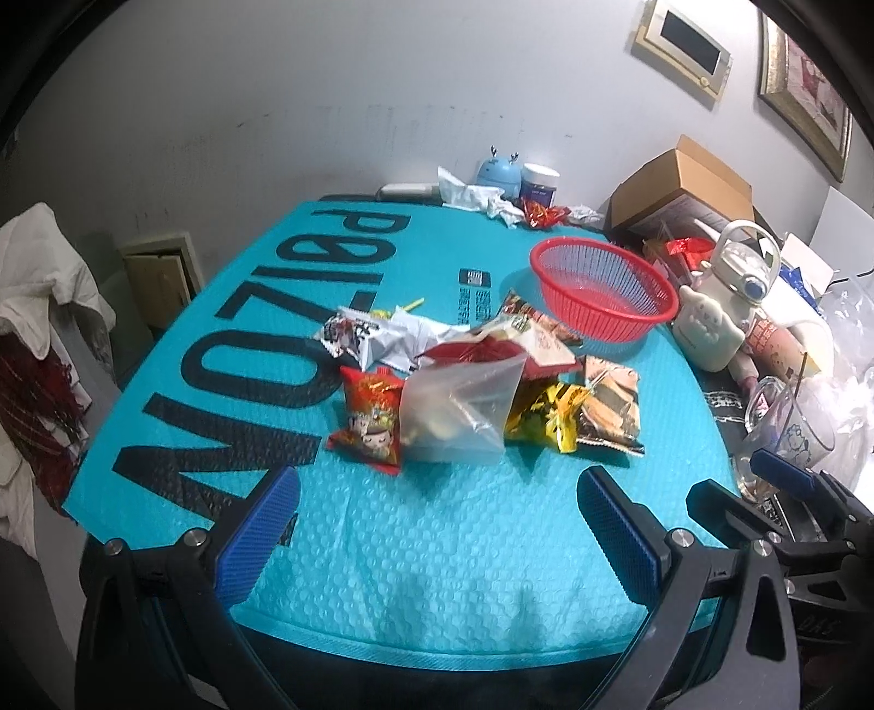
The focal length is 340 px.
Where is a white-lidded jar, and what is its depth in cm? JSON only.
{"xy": [538, 178], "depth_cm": 52.8}
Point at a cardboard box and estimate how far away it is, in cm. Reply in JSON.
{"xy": [687, 183], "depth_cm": 35.8}
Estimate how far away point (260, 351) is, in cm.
28.1
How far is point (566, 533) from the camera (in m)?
0.193
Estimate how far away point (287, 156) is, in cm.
56.0
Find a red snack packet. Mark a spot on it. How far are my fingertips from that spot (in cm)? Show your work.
Where the fingertips would meet: pixel (434, 457), depth ≈ 13.1 cm
Red snack packet: pixel (371, 432), depth ≈ 20.7 cm
Ahead = object depth − fingertip depth = 20.7 − 13.1 = 7.6 cm
Right of the fingertips ≈ -4.0 cm
Down from the fingertips ≈ 0.5 cm
Distance = √(ahead² + right² + down²) = √(7.6² + (-4.0)² + 0.5²) = 8.6 cm
